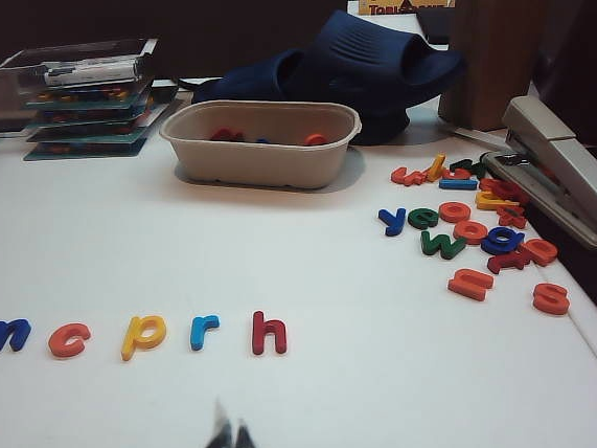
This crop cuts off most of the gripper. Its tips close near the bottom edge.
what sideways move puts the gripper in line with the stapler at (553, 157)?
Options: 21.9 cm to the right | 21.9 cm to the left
21.9 cm to the right
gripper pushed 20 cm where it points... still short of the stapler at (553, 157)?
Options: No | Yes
Yes
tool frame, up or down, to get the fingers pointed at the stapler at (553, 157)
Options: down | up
down
